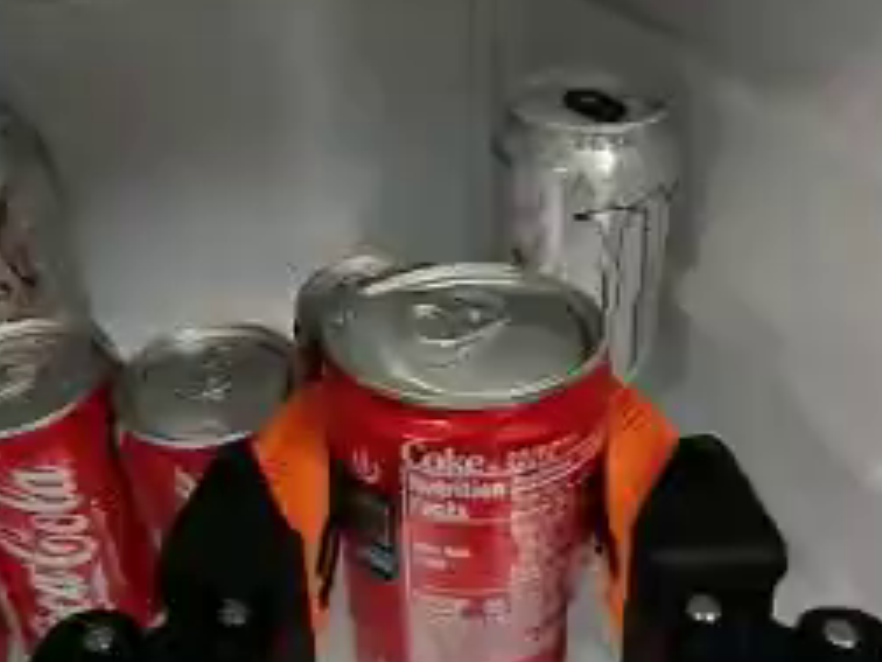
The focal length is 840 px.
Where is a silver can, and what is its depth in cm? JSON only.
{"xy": [586, 145], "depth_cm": 26.6}
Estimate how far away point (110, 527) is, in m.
0.253
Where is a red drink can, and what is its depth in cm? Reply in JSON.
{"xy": [19, 418], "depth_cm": 23.0}
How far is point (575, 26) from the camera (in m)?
0.354
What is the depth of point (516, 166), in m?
0.278
